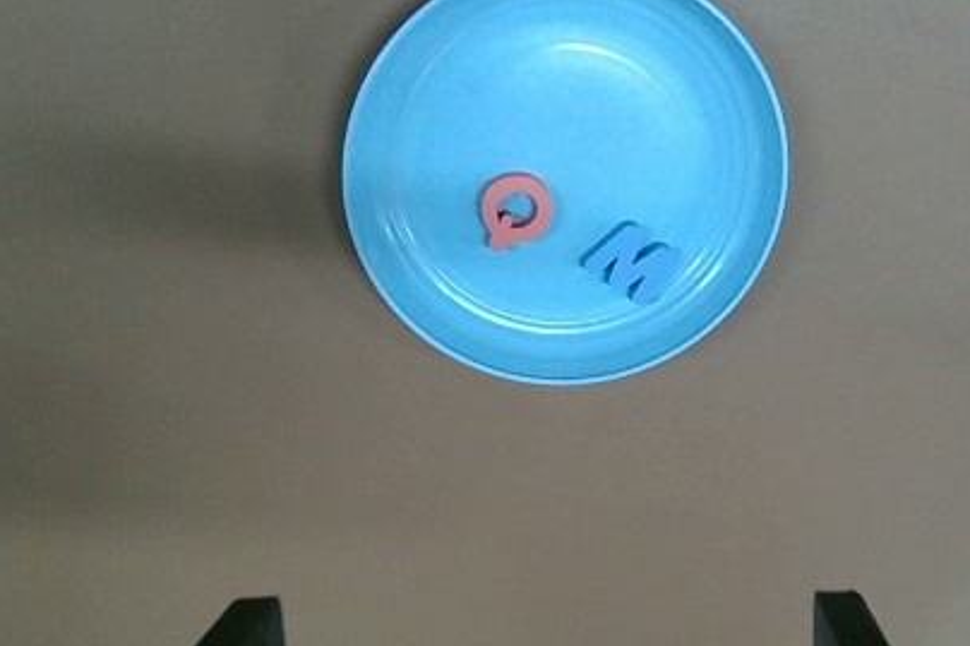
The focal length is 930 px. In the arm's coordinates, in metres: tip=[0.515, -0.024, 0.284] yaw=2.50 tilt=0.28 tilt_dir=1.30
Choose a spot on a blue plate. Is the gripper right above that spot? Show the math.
Blue plate: at (589, 75)
Where the gripper would land: (517, 179)
Gap right in the image ~ 0.034 m
Gap up in the image ~ 0.044 m
Image right, in the arm's axes = (cos(yaw), sin(yaw)) = (cos(2.50), sin(2.50)) = (-0.801, 0.598)
Image up, in the arm's axes = (-sin(yaw), cos(yaw)) = (-0.598, -0.801)
Move = gap right * image right + gap up * image up = 0.034 * (-0.801, 0.598) + 0.044 * (-0.598, -0.801) = (-0.054, -0.015) m
New position = tip + move = (0.515, -0.024) + (-0.054, -0.015) = (0.461, -0.039) m
Distance to move = sqrt((-0.054)**2 + (-0.015)**2) = 0.056 m
Lined up (within 0.02 m)? 0.056 >= 0.02, so no
